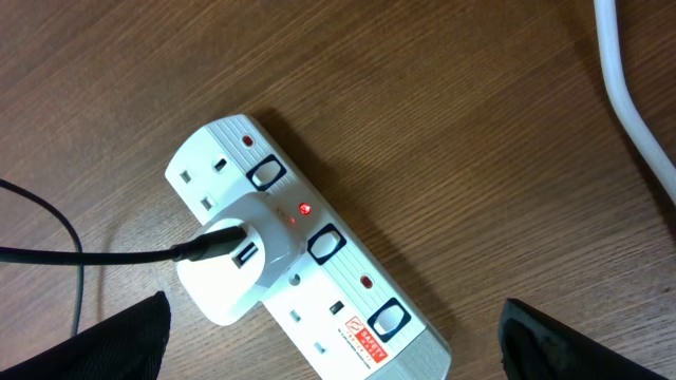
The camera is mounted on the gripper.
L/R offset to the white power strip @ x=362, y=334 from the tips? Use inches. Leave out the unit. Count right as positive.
0.6
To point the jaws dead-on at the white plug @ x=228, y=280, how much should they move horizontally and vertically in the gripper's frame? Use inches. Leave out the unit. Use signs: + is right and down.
[-2.1, 1.6]
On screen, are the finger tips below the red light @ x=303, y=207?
yes
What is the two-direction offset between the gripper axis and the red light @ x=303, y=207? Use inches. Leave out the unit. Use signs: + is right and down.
[-0.7, 0.8]
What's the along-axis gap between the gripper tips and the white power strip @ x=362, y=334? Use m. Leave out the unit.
0.066
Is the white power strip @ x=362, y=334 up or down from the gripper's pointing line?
down
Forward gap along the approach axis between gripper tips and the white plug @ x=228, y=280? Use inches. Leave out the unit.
2.5
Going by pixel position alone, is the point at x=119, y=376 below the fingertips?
yes
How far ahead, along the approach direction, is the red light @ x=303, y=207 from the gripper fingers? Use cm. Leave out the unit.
10.5
